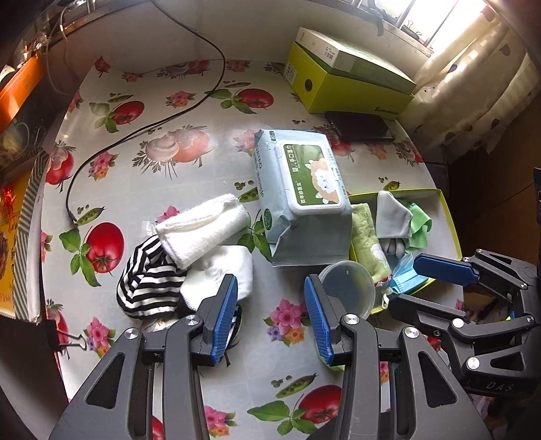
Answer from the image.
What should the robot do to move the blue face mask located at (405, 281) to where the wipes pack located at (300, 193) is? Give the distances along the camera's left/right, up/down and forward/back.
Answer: left 15.3 cm, up 10.7 cm and back 2.5 cm
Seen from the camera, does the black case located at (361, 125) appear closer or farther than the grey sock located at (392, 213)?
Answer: farther
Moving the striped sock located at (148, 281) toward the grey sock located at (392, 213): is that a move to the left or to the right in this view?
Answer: right
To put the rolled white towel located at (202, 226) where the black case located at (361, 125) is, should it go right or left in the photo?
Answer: right
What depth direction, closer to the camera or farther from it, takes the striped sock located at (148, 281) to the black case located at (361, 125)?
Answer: farther
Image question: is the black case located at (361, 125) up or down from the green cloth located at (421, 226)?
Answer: up
